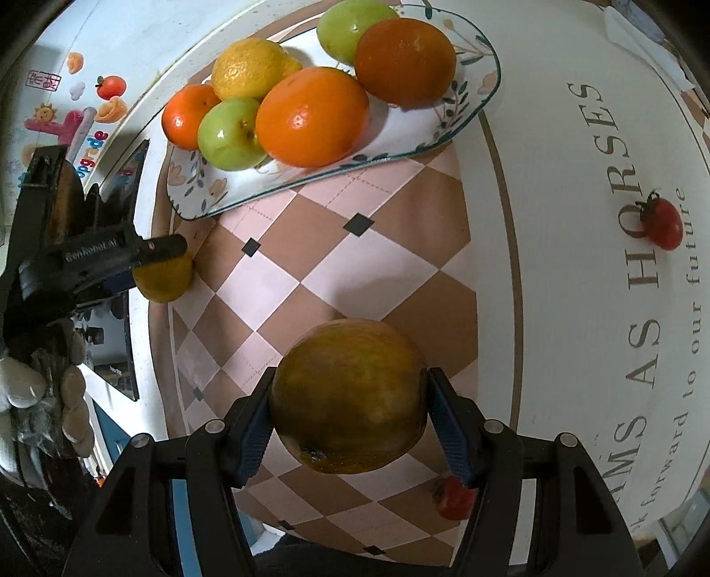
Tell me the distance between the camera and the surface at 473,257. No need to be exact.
In camera coordinates, the surface at 473,257 has a depth of 13 centimetres.
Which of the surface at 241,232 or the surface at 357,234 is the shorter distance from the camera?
Between the surface at 241,232 and the surface at 357,234, the one closer to the camera is the surface at 357,234.
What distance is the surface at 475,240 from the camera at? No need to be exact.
The scene depth at the surface at 475,240 is 13 centimetres.
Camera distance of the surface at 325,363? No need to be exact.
The range from the camera to the surface at 325,363 is 8 centimetres.
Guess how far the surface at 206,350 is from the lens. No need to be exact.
The surface at 206,350 has a depth from the camera of 21 centimetres.
